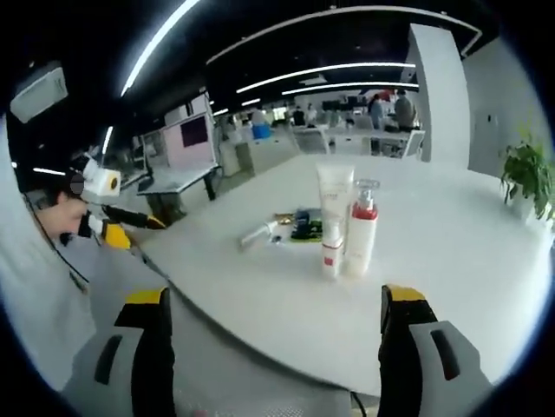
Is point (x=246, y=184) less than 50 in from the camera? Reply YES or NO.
YES

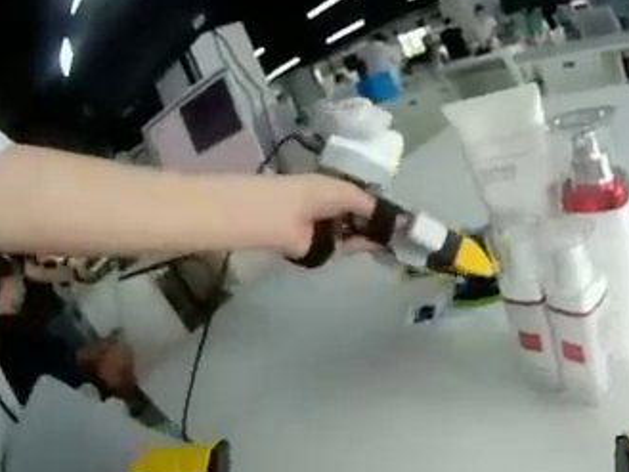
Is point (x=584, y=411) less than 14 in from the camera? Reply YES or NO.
YES

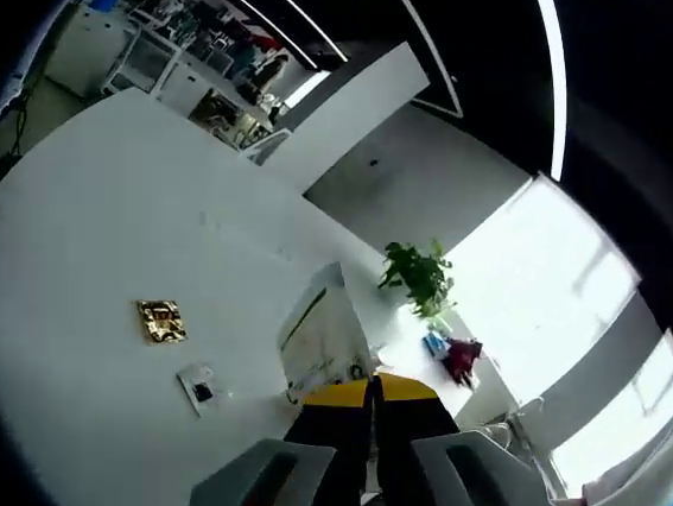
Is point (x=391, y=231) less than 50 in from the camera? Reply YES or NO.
NO

